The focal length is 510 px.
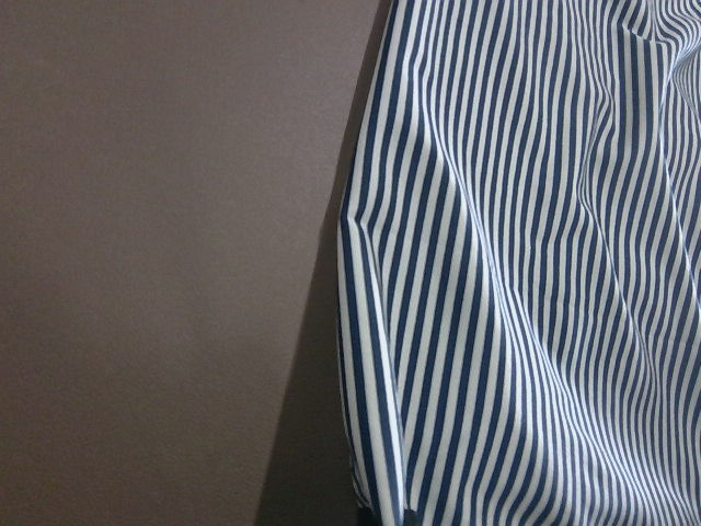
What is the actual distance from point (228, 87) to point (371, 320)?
9.1 centimetres

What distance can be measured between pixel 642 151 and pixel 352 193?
165 mm

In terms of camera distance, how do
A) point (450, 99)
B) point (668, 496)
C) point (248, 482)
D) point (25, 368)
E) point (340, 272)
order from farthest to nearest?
point (668, 496) → point (450, 99) → point (340, 272) → point (248, 482) → point (25, 368)

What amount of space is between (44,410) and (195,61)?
114 mm

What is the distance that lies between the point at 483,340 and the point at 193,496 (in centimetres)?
11.0

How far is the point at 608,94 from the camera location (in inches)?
10.40

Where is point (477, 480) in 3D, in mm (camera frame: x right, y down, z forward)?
(45, 77, 183)

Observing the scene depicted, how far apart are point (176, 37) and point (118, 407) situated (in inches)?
4.55

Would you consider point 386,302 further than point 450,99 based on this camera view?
No

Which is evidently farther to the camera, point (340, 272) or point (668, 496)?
point (668, 496)

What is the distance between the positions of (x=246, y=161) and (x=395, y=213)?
0.057 meters

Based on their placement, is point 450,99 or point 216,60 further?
point 450,99

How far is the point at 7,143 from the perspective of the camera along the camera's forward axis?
137 mm

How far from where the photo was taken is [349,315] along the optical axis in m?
0.165

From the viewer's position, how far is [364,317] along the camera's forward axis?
0.536 feet

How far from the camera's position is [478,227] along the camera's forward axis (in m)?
0.202

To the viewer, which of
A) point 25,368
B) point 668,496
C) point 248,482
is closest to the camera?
point 25,368

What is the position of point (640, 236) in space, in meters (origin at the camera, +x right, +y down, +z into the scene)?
(0.145, -0.015, 0.256)

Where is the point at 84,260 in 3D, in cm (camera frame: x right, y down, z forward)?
(-7.4, -0.2, 14.2)

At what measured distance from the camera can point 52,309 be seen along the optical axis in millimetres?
137

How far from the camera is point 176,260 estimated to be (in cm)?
15.4

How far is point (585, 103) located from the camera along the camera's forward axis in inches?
9.90

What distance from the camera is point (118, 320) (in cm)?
14.4
